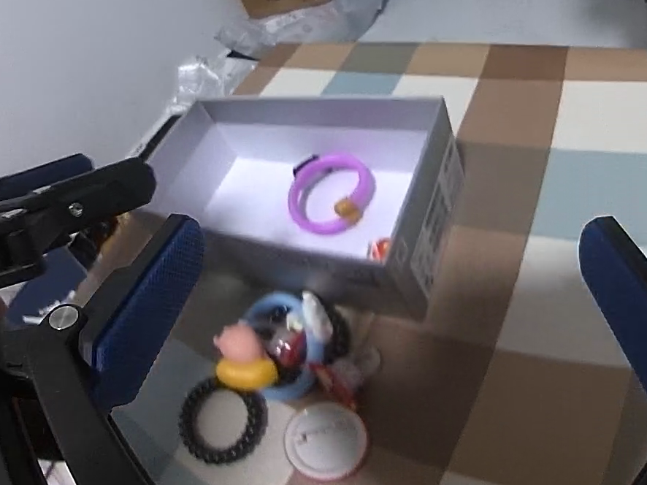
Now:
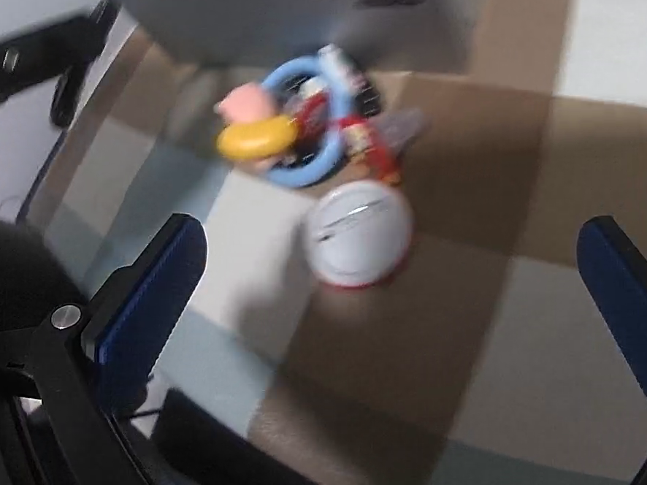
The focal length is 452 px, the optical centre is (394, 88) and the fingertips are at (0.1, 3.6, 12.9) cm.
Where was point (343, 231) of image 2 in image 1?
[313, 440]
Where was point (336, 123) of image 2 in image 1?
[309, 364]
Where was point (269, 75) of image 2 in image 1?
[255, 302]
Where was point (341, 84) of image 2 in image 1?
[315, 332]
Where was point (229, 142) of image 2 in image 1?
[223, 369]
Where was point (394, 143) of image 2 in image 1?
[355, 382]
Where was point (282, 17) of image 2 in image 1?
[267, 259]
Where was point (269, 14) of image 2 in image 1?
[256, 256]
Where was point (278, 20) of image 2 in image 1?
[263, 260]
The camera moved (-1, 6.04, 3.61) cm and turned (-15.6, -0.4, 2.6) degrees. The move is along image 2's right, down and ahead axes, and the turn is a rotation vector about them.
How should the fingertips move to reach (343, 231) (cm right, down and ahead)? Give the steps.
Match in image 1: (313, 440)
Lens distortion: too large to triangulate
Depth ~ 15.5 cm
Right of the camera ~ -1.8 cm
Down from the camera ~ 5.1 cm
From the fingertips = (right, down, depth) - fingertips = (-1.8, 5.1, 15.5) - (0.1, 3.6, 12.9) = (-1.9, 1.5, 2.6) cm
Between the fingers? no
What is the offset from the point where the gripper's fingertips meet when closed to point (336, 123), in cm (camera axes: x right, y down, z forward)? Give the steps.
Match in image 1: (309, 364)
Lens distortion: too large to triangulate
Depth ~ 16.4 cm
Right of the camera = (x - centre x) * depth / focal length = (336 - 394) * 16.4 / 452 = -2.1 cm
Down from the camera = (y - centre y) * depth / focal length = (123 - 88) * 16.4 / 452 = 1.3 cm
From the fingertips = (right, down, depth) - fingertips = (-2.1, 1.3, 16.4) - (0.1, 3.6, 12.9) = (-2.2, -2.3, 3.5) cm
Between the fingers? no
